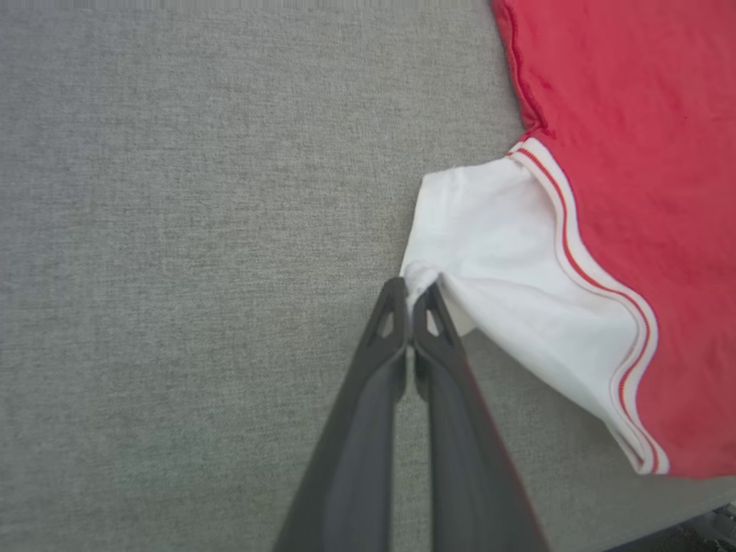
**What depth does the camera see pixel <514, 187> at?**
6.3 inches

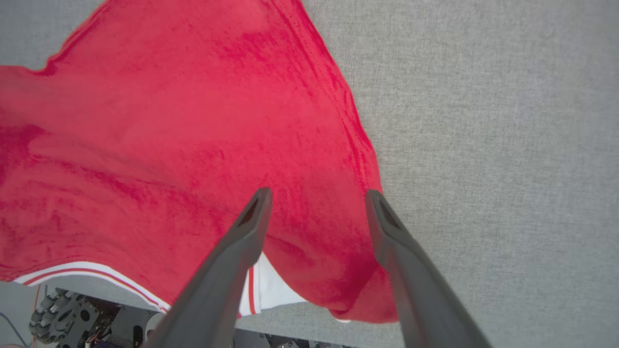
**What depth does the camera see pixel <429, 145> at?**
6.4 inches

